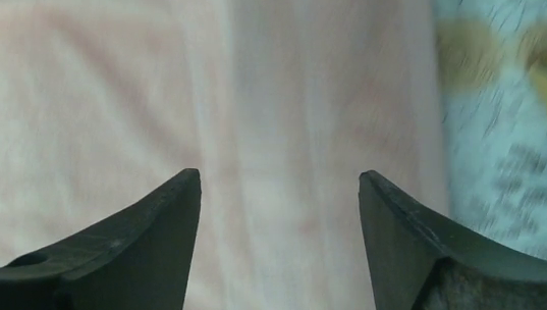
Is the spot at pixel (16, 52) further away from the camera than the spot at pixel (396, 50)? yes
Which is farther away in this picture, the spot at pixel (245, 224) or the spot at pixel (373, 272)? spot at pixel (245, 224)
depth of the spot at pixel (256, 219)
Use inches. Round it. 10
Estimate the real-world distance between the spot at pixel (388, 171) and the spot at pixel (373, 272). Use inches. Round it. 5
